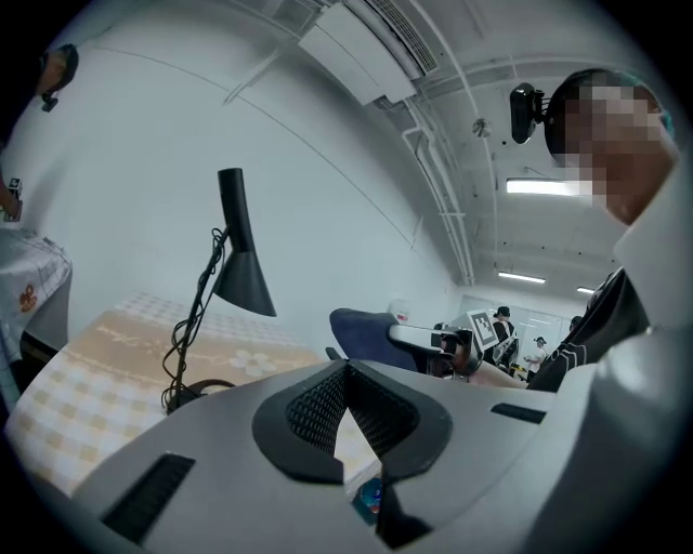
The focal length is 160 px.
- how far away is the surface at (280, 211) from the camera in this shot
- Somewhere near 1.07 metres.
- Locate a lamp with one point. Write "none" for anything that's not in the picture.
- (240, 265)
